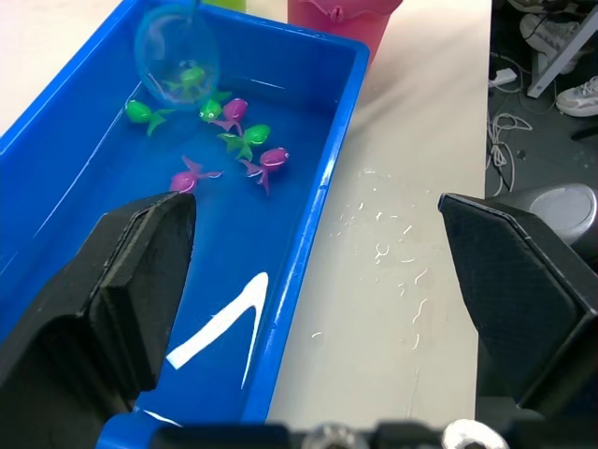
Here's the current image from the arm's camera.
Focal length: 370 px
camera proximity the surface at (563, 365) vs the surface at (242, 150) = surface at (563, 365)
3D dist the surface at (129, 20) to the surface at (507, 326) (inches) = 11.3
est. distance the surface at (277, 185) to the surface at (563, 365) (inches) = 9.2
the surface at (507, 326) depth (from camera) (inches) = 2.8
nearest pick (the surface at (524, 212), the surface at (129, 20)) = surface at (524, 212)
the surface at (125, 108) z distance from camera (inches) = 10.8
